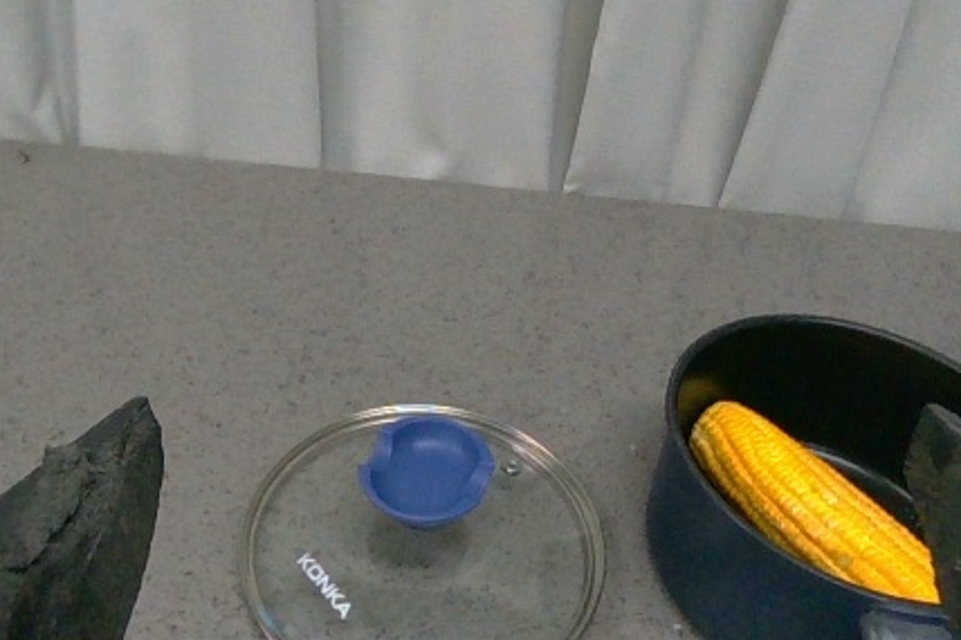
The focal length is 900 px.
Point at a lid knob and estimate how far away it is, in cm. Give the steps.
Location: (429, 468)
Opposite edges: (378, 443), (480, 500)
Apparent size = √((480 − 378)² + (500 − 443)²) = 117 px
True size ≈ 5.4 cm
Depth = focal length × true size ÷ apparent size = 900 × 5.4 ÷ 117 = 41.5 cm
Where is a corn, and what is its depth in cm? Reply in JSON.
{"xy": [784, 488], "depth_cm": 38.7}
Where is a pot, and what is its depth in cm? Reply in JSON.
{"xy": [847, 387], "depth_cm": 46.2}
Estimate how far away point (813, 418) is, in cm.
47.9
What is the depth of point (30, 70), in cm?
71.9
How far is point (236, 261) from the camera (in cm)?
61.8
